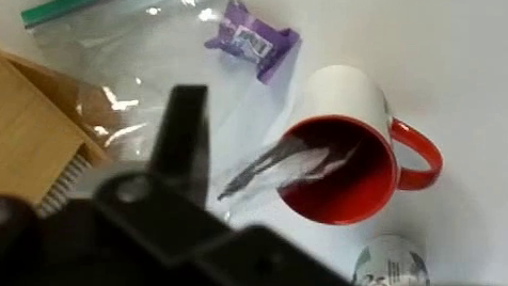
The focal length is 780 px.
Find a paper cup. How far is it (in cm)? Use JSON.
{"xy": [391, 266], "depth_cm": 63.8}
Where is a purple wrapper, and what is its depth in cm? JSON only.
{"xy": [253, 41], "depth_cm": 61.7}
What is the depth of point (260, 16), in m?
0.63
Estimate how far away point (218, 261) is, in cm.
9.1
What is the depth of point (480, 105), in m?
0.63
